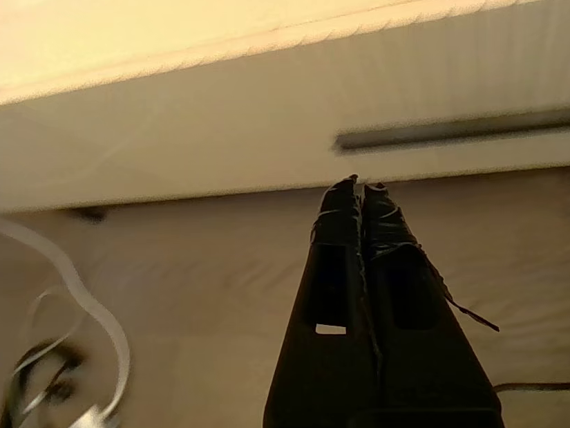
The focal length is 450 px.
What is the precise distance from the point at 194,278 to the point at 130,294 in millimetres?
139

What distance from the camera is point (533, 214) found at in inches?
23.73

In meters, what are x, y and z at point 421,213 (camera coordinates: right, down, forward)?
(0.206, -0.001, 0.670)

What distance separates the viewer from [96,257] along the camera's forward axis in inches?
36.27

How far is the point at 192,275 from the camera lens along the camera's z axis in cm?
81.9

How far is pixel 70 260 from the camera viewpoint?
0.947 m

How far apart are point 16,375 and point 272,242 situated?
58.3 centimetres

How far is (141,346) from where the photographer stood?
821 mm

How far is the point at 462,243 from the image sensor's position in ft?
2.060

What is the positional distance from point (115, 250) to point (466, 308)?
656mm

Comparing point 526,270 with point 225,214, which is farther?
point 225,214

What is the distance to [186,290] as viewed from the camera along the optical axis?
815 millimetres

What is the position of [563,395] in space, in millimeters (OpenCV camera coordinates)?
(346, 225, 536)

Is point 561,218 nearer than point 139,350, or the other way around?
point 561,218

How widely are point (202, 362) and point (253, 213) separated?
0.266 m

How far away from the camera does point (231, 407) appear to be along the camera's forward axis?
28.35 inches
